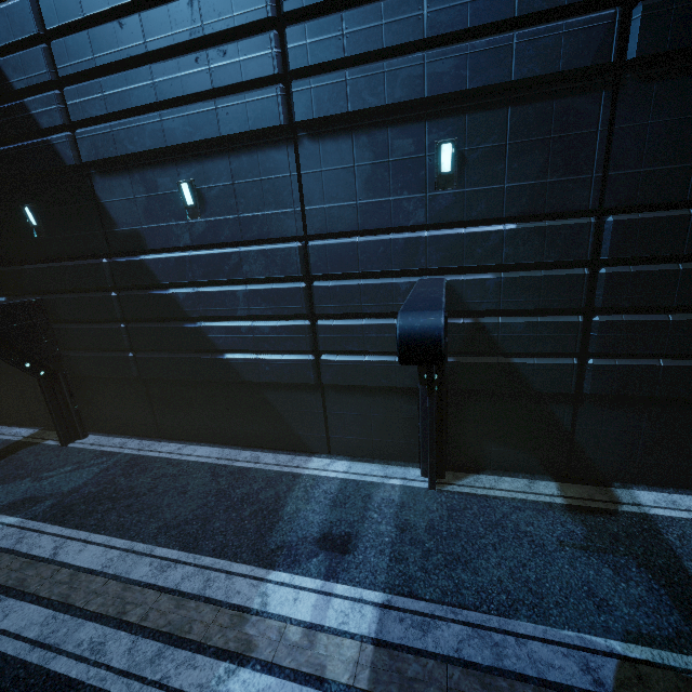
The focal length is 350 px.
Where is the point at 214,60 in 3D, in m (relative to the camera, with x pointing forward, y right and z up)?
(7.36, -2.80, 6.09)

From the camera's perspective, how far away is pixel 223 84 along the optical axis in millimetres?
7469

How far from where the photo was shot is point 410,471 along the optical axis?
29.6ft

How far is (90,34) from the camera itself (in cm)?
791

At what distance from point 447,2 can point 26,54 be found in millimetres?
9962

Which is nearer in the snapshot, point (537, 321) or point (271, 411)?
point (537, 321)

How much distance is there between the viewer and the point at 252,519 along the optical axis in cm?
788

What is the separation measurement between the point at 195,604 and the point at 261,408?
16.0 ft

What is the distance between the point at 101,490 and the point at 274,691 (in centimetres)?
723

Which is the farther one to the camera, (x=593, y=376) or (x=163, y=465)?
(x=163, y=465)

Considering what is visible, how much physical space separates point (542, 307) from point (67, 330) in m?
13.4

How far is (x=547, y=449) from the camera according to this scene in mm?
8203

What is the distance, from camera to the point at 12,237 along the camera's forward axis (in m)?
10.7

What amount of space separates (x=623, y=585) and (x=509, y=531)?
1817 mm

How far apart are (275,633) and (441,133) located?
9.38 metres

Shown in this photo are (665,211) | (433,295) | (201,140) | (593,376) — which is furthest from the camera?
(201,140)

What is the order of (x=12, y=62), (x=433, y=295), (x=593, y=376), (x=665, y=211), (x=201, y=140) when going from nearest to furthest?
(x=433, y=295) → (x=665, y=211) → (x=593, y=376) → (x=201, y=140) → (x=12, y=62)

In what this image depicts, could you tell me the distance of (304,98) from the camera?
712 cm

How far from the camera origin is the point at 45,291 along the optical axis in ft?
35.4

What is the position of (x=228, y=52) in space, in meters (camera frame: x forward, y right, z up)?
(7.24, -2.46, 6.14)

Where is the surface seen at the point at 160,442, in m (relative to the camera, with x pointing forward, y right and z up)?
(11.42, -6.12, -3.19)

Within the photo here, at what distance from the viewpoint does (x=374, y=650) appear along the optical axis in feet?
16.9

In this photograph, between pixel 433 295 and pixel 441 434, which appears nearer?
pixel 433 295
